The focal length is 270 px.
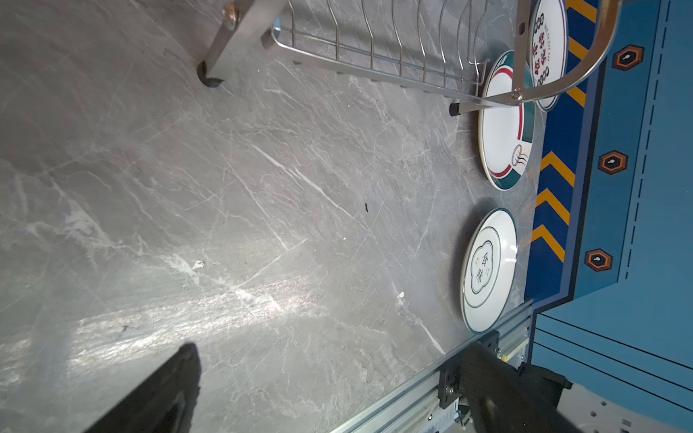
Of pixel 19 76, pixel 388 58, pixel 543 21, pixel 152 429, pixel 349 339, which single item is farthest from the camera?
pixel 543 21

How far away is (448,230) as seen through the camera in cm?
41.0

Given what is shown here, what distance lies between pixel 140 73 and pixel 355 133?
6.91 inches

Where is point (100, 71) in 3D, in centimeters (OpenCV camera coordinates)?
(-13.9, -7.7, 14.3)

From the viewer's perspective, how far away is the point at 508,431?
0.275 ft

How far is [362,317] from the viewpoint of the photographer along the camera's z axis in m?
0.314

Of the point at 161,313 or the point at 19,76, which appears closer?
the point at 19,76

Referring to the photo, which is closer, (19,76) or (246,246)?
(19,76)

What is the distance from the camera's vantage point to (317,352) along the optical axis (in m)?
0.277

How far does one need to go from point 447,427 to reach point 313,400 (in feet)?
1.089

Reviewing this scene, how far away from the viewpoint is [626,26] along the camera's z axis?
562mm

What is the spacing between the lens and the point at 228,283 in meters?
0.209

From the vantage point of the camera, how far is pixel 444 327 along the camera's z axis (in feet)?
1.453

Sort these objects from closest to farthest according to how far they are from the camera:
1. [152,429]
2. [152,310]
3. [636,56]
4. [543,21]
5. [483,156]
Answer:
[152,429], [152,310], [483,156], [543,21], [636,56]

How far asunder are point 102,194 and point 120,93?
2.23 inches

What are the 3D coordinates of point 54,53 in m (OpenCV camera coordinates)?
(-0.153, -0.079, 0.130)

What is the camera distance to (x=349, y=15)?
244 millimetres

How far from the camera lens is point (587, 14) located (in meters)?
0.605

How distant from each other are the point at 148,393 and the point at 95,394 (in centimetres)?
15.6

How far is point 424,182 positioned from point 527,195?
15.02 inches

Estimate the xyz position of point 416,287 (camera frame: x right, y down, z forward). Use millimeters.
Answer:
(94, 89, 376)

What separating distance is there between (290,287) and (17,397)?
0.548 feet

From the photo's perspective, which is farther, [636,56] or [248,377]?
[636,56]
